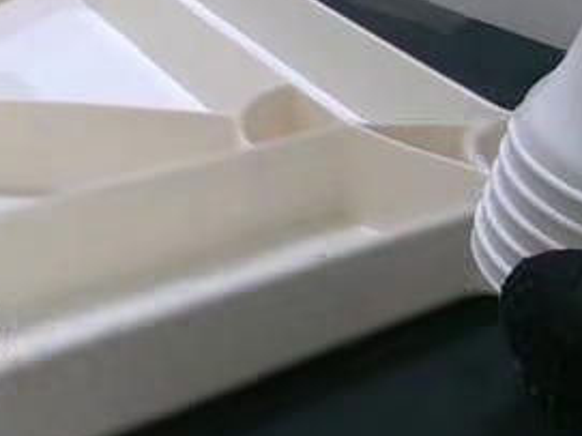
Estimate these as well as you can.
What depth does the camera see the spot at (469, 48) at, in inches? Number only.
18.7
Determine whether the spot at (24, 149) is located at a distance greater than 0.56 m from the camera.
no
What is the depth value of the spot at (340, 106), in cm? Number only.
36.5
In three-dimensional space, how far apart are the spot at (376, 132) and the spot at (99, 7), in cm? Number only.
19.9
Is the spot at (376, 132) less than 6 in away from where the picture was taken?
no
